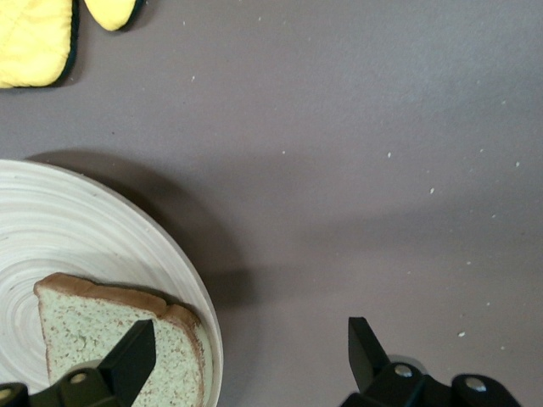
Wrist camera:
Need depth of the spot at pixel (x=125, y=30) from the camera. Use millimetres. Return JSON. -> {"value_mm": 234}
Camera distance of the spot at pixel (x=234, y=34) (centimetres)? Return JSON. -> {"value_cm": 22.8}
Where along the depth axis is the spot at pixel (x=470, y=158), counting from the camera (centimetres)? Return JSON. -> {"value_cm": 23.2}
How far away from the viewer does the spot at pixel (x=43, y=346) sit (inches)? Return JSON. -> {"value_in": 11.1}
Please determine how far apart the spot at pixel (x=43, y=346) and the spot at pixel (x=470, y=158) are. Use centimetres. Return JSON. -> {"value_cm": 37.8}
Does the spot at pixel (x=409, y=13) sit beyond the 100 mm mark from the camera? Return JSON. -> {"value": true}
